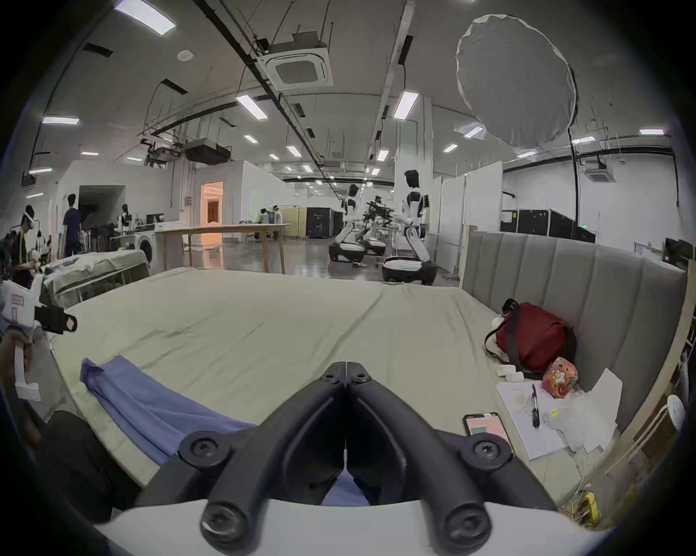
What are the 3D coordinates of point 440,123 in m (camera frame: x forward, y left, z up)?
(5.639, -3.364, 5.648)

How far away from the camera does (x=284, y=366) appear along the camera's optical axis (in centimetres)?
41.9

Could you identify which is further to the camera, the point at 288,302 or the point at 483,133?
the point at 483,133

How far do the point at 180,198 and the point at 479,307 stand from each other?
29.005 ft

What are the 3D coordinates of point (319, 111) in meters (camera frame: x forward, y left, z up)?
(5.882, 1.038, 6.133)

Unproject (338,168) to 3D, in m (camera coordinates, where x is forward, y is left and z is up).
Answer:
(8.025, 0.405, 4.715)

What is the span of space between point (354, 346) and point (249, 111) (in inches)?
211.10

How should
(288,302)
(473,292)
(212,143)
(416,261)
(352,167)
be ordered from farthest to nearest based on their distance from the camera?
(352,167), (212,143), (416,261), (473,292), (288,302)

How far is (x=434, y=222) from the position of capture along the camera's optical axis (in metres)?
4.208

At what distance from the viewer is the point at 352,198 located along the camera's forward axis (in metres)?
3.783

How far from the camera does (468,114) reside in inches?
185.58

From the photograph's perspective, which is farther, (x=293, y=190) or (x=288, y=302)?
(x=293, y=190)

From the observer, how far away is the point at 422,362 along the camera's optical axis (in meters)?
0.457

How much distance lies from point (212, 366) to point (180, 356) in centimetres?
10.9

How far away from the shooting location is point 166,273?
1.067m

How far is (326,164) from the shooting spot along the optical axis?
798.4 centimetres

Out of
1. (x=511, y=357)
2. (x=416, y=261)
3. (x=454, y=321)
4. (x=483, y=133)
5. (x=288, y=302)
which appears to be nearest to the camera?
(x=511, y=357)

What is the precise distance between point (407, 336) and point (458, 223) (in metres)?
3.258

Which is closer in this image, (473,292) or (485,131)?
(473,292)

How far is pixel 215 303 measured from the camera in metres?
0.707

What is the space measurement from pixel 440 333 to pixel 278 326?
507 millimetres

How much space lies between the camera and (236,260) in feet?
13.996

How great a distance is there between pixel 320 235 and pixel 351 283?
294.48 inches
